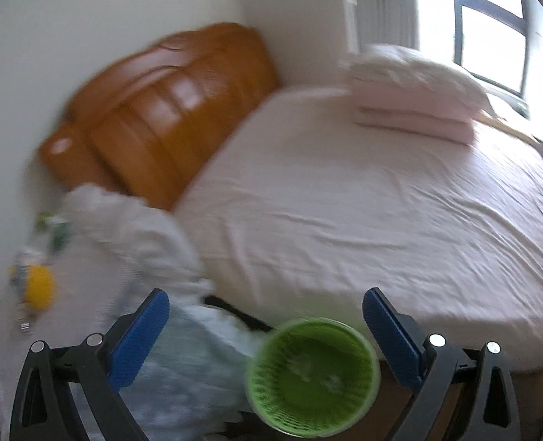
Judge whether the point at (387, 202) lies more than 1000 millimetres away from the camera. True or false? false
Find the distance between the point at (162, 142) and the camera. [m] 0.743 metres
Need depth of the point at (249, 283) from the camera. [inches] 23.5 inches
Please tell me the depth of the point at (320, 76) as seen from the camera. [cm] 137.5 centimetres
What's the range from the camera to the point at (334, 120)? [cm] 104.6 centimetres
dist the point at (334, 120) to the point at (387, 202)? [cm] 57.1 centimetres
